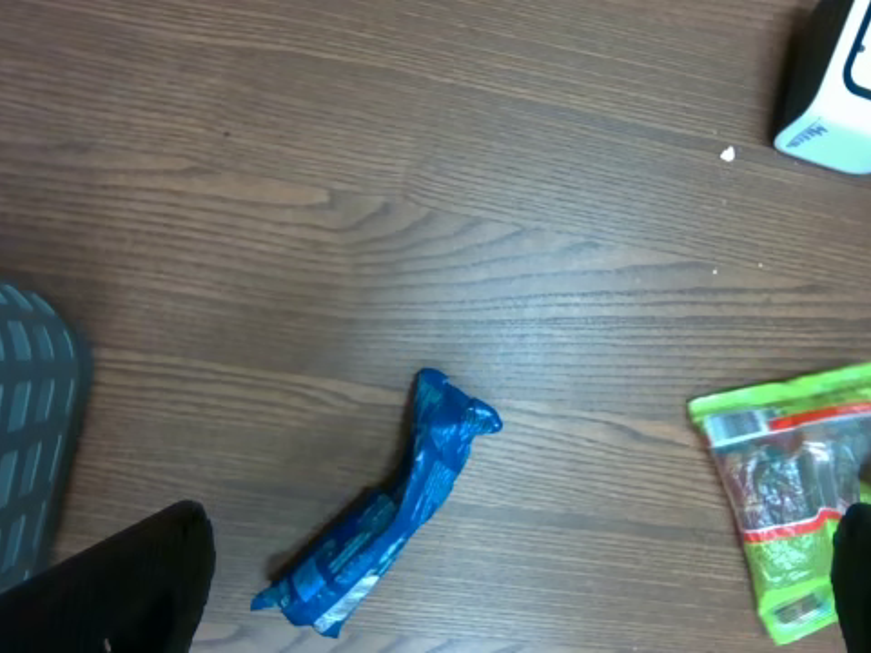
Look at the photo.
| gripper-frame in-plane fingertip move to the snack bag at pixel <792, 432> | Right 20.5 cm and down 19.0 cm |
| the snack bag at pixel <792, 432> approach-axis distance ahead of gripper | 28.9 cm |
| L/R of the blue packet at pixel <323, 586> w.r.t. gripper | Left |
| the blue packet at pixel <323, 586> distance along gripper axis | 16.9 cm |
